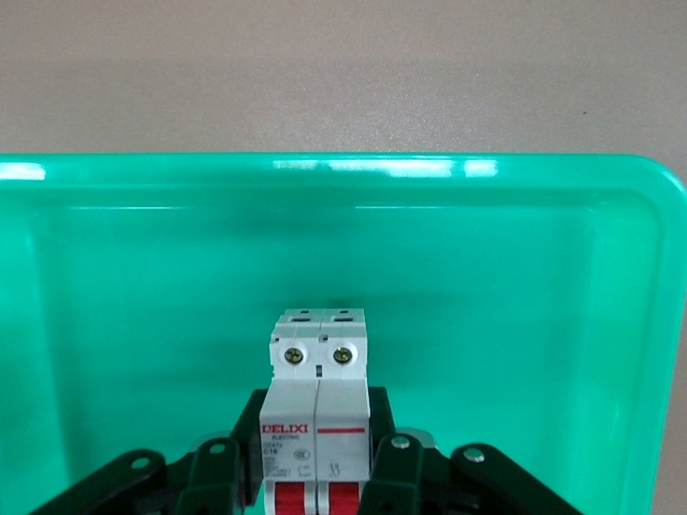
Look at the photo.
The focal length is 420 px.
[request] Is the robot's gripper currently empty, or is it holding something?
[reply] The gripper is holding an object between its jaws.
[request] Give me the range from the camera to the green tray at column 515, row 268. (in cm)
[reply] 21.2 cm, roughly.
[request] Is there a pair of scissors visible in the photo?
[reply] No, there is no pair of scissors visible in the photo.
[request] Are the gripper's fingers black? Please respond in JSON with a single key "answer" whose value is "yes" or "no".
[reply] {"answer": "yes"}
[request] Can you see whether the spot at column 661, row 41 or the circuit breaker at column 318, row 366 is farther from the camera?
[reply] The spot at column 661, row 41 is farther.
